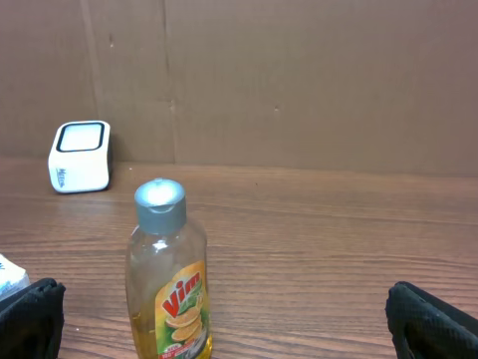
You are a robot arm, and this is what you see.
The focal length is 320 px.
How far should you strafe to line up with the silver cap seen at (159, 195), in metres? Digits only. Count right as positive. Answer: -0.045
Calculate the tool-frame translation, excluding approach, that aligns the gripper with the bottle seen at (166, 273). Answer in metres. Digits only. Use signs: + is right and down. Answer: [-0.043, 0.069]
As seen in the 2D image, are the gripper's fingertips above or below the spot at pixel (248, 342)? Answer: above
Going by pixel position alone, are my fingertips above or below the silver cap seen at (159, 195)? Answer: below
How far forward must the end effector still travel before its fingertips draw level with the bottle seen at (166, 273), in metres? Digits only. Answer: 0.089
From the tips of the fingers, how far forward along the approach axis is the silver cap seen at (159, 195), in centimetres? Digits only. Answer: 10.0
